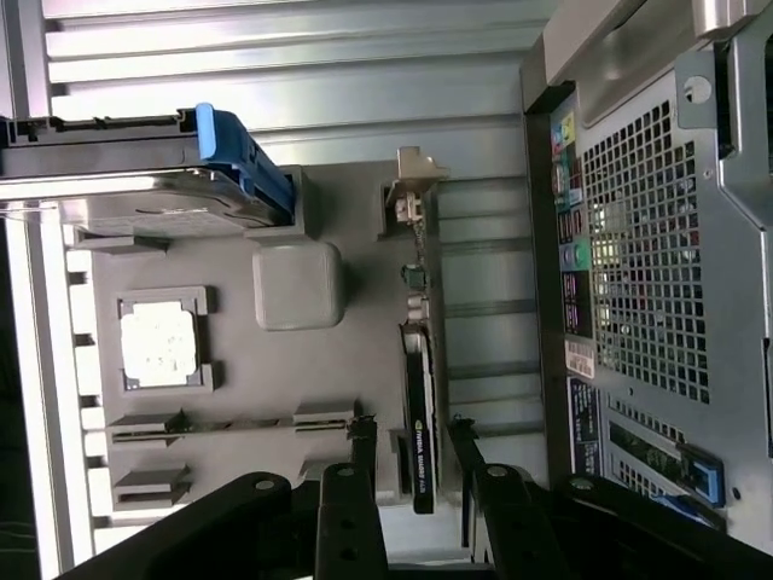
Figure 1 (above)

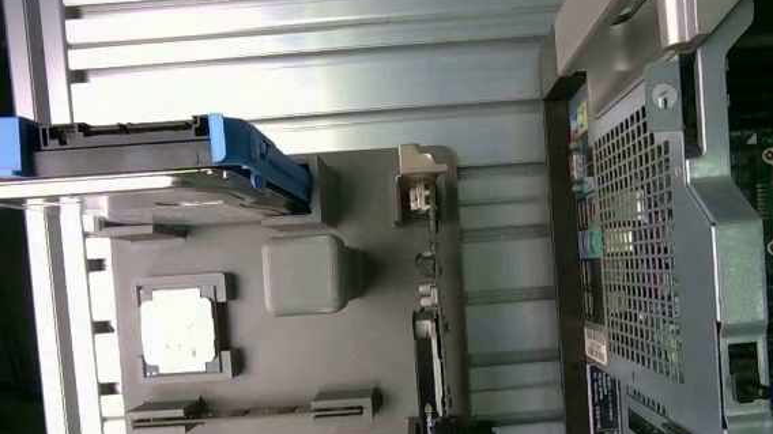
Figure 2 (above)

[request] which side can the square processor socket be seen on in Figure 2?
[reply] left
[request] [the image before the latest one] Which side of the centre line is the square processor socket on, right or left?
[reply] left
